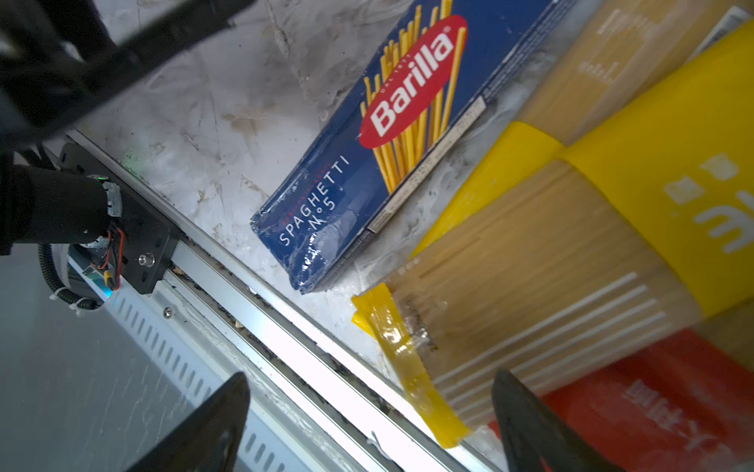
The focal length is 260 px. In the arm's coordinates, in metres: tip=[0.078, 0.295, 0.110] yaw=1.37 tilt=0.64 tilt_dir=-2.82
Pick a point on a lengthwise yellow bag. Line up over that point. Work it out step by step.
Lengthwise yellow bag: pixel (668, 158)
Where the gripper would land: (399, 344)
Error right in the image ≈ 0.114 m
Error up in the image ≈ 0.080 m
Image right, in the arm's axes = (cos(yaw), sin(yaw)) = (cos(1.37), sin(1.37)) = (0.199, 0.980)
Image up, in the arm's axes = (-sin(yaw), cos(yaw)) = (-0.980, 0.199)
Move = error right × image right + error up × image up = 0.114 × (0.199, 0.980) + 0.080 × (-0.980, 0.199) = (-0.056, 0.128) m
Target = tip + move = (0.078, 0.295) + (-0.056, 0.128) = (0.022, 0.423) m
Distance to move = √((-0.056)² + 0.128²) = 0.140 m
Lined up already (within 0.02 m)? 0.140 ≥ 0.02, so no
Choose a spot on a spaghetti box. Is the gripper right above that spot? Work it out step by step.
Spaghetti box: pixel (454, 51)
Where the gripper would land: (399, 344)
Error right in the image ≈ 0.031 m
Error up in the image ≈ 0.151 m
Image right, in the arm's axes = (cos(yaw), sin(yaw)) = (cos(1.37), sin(1.37)) = (0.199, 0.980)
Image up, in the arm's axes = (-sin(yaw), cos(yaw)) = (-0.980, 0.199)
Move = error right × image right + error up × image up = 0.031 × (0.199, 0.980) + 0.151 × (-0.980, 0.199) = (-0.142, 0.060) m
Target = tip + move = (0.078, 0.295) + (-0.142, 0.060) = (-0.064, 0.355) m
Distance to move = √((-0.142)² + 0.060²) = 0.154 m
Lined up (within 0.02 m)? 0.154 ≥ 0.02, so no
